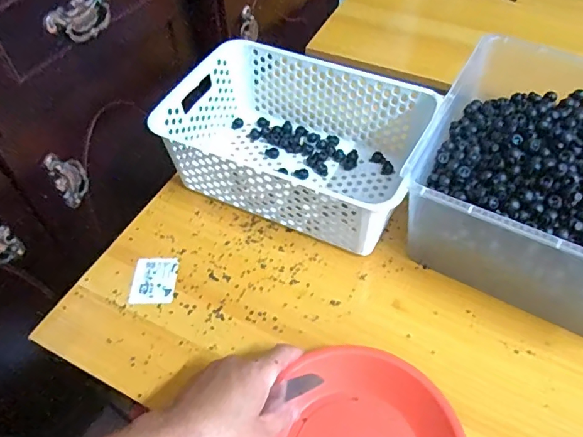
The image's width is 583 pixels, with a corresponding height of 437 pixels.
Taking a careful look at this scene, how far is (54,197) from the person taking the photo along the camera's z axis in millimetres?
615

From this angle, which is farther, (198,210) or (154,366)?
(198,210)

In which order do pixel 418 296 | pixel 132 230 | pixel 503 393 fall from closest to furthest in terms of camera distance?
pixel 503 393 → pixel 418 296 → pixel 132 230

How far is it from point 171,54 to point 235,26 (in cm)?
11.4

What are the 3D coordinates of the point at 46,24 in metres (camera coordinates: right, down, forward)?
(-0.249, -0.198, 0.483)

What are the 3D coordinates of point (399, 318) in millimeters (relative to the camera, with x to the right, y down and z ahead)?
(118, 109, 514)

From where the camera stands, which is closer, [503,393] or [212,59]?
[503,393]

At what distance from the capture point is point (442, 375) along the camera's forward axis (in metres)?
0.474

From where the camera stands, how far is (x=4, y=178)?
0.543 meters

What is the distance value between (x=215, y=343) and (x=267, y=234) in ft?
0.490

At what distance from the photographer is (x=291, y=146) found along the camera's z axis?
66.7 cm

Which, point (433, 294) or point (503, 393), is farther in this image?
point (433, 294)

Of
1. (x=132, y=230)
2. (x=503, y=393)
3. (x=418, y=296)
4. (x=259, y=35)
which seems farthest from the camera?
(x=259, y=35)

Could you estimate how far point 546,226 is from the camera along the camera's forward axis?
46.0 centimetres

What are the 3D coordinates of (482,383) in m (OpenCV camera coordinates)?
(0.191, 0.165, 0.469)

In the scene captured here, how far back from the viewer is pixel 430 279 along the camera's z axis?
0.540 meters

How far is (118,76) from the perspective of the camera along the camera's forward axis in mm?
609

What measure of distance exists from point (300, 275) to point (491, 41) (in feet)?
1.250

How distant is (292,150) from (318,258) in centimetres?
17.7

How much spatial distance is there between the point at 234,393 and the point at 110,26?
17.25 inches

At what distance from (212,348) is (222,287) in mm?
74

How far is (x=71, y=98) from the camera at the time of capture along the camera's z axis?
566 mm

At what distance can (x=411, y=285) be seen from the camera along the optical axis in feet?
1.768
